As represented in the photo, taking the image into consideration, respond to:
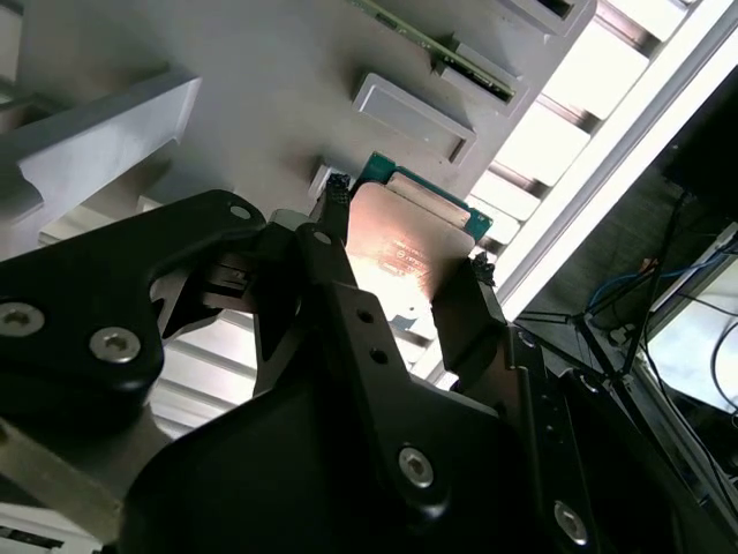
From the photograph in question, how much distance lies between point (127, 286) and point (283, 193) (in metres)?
0.173

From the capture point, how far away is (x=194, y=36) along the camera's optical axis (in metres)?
0.202

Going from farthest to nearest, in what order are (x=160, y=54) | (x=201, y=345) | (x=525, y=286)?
(x=201, y=345) > (x=525, y=286) > (x=160, y=54)

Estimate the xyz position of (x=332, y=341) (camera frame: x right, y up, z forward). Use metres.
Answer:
(-0.006, -0.011, 0.080)

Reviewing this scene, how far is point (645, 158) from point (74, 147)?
253 millimetres

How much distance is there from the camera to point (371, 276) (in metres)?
0.153

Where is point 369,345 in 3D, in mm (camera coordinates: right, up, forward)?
(0, -12, 79)

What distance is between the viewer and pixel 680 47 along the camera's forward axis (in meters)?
0.208

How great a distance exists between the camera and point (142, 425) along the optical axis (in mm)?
65

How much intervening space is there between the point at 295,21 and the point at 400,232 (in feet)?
0.389

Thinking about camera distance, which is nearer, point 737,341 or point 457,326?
point 457,326

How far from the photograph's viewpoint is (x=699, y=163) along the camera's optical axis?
3.303 ft

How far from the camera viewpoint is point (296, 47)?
20.4 cm

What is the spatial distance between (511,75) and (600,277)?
1233 mm

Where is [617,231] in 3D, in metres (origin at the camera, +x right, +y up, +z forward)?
(0.656, 0.114, 1.191)

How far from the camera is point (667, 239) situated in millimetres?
1129

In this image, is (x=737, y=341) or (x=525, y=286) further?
(x=737, y=341)

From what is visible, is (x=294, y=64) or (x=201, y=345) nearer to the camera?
(x=294, y=64)

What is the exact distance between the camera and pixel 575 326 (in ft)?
3.940

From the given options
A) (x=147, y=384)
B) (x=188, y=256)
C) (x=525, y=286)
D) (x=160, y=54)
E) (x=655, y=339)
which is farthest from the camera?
(x=655, y=339)

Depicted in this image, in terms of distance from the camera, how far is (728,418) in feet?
4.840

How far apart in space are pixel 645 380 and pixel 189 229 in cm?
121.2

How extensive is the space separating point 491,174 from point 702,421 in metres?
1.716
